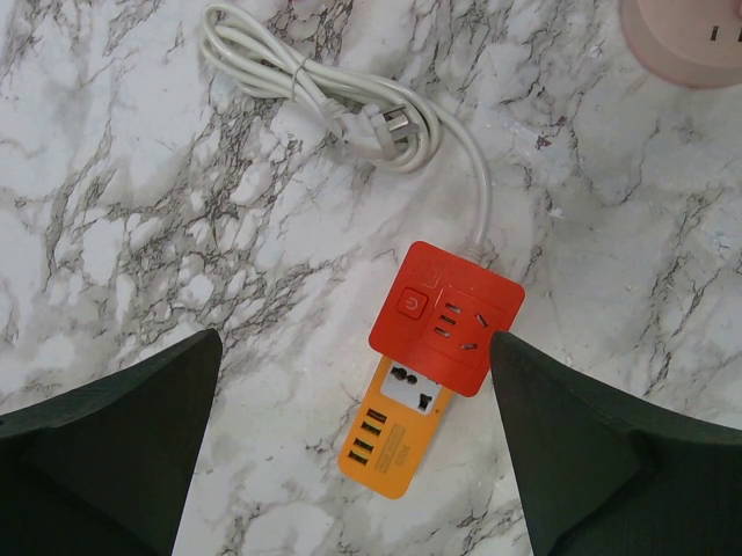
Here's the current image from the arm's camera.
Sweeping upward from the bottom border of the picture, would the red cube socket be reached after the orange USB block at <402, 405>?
Yes.
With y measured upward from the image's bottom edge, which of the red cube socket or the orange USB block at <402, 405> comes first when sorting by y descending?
The red cube socket.
